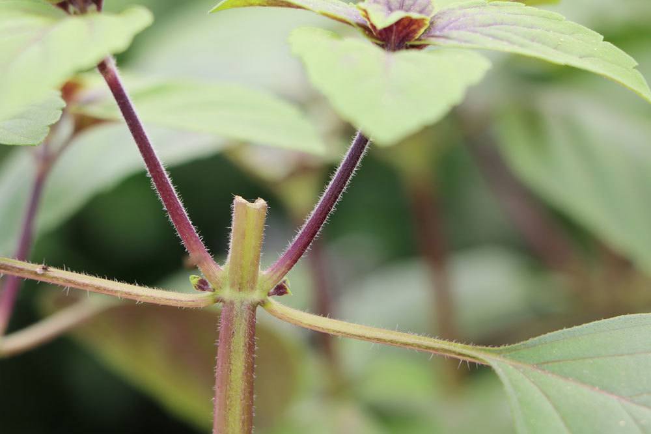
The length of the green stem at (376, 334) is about 3 cm.
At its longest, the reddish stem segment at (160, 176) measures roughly 3 cm.
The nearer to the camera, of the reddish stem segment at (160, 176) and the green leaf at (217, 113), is the reddish stem segment.
